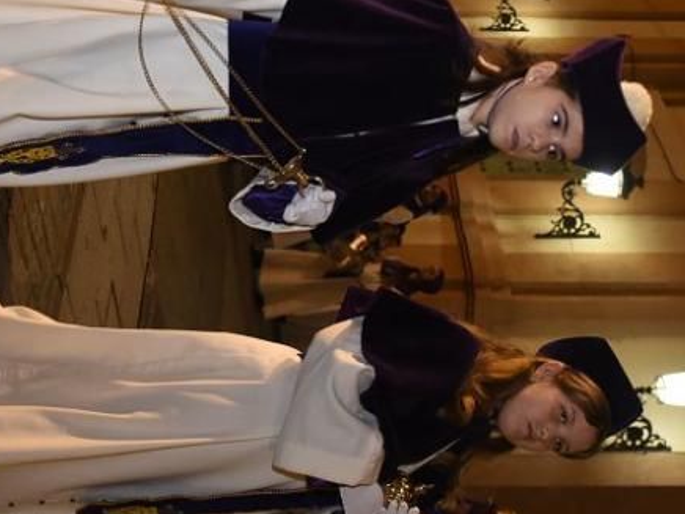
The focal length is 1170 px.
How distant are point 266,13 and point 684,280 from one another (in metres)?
6.28

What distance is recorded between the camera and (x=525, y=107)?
135 inches

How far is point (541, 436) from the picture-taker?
3.70 m

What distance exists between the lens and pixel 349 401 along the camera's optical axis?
357cm

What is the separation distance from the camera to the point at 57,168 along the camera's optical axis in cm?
357

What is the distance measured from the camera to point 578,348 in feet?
13.2

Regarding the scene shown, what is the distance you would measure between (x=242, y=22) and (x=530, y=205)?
674 centimetres

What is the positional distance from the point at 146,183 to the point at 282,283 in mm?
2317

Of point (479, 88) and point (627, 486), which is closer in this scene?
point (479, 88)

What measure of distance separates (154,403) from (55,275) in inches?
89.6

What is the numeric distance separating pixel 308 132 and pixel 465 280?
5.61 m

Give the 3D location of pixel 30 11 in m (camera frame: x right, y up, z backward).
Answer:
(-0.86, 0.68, -3.20)

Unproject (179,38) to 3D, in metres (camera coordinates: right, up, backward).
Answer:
(-0.46, 0.62, -3.30)

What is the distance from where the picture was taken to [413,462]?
3.72 meters

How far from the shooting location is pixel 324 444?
3.53 m

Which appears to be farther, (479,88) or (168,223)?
(168,223)

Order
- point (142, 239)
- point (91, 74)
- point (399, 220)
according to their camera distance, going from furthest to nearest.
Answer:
point (399, 220) → point (142, 239) → point (91, 74)

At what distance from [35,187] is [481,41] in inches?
109

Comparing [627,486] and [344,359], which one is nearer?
[344,359]

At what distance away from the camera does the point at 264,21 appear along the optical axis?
3.35 metres

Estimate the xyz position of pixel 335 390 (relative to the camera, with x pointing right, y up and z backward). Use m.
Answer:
(-0.02, -0.41, -3.57)

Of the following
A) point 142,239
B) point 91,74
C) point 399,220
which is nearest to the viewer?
point 91,74

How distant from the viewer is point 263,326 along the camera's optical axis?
1010cm
